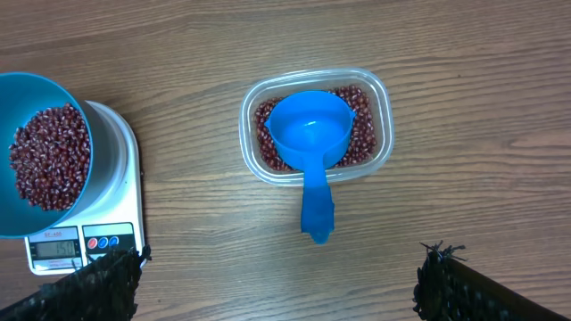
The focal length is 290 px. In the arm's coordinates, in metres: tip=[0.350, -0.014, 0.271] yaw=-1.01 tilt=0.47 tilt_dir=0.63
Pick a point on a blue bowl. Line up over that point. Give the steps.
Blue bowl: pixel (32, 94)
Going straight down, the gripper lands at: (291, 194)
Error right in the picture: about -0.296 m
Error up in the picture: about 0.115 m
Picture right, in the arm's axes = (cos(yaw), sin(yaw)) = (cos(-1.01), sin(-1.01)) = (0.532, -0.847)
Picture up, in the arm's axes = (-sin(yaw), cos(yaw)) = (0.847, 0.532)
Move = error right * picture right + error up * picture up = -0.296 * (0.532, -0.847) + 0.115 * (0.847, 0.532) = (-0.060, 0.312) m
New position = tip + move = (0.350, -0.014) + (-0.060, 0.312) = (0.290, 0.298) m
Length of the move = sqrt((-0.060)^2 + 0.312^2) = 0.318 m
Lined up already (within 0.02 m)? 0.318 >= 0.02, so no
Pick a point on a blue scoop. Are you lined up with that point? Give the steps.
Blue scoop: pixel (310, 120)
Going straight down, the gripper lands at: (291, 194)
Error right in the picture: about 0.021 m
Error up in the picture: about 0.088 m
Picture right, in the arm's axes = (cos(yaw), sin(yaw)) = (cos(-1.01), sin(-1.01)) = (0.532, -0.847)
Picture up, in the arm's axes = (-sin(yaw), cos(yaw)) = (0.847, 0.532)
Move = error right * picture right + error up * picture up = 0.021 * (0.532, -0.847) + 0.088 * (0.847, 0.532) = (0.086, 0.029) m
New position = tip + move = (0.350, -0.014) + (0.086, 0.029) = (0.436, 0.015) m
Length of the move = sqrt(0.086^2 + 0.029^2) = 0.091 m
Lined up (within 0.02 m)? 0.091 >= 0.02, so no
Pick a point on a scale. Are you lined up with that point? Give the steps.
Scale: pixel (103, 228)
Going straight down, the gripper lands at: (291, 194)
Error right in the picture: about -0.239 m
Error up in the picture: about -0.046 m
Picture right, in the arm's axes = (cos(yaw), sin(yaw)) = (cos(-1.01), sin(-1.01)) = (0.532, -0.847)
Picture up, in the arm's axes = (-sin(yaw), cos(yaw)) = (0.847, 0.532)
Move = error right * picture right + error up * picture up = -0.239 * (0.532, -0.847) + (-0.046) * (0.847, 0.532) = (-0.166, 0.178) m
New position = tip + move = (0.350, -0.014) + (-0.166, 0.178) = (0.184, 0.164) m
Length of the move = sqrt((-0.166)^2 + 0.178^2) = 0.243 m
Lined up (within 0.02 m)? 0.243 >= 0.02, so no
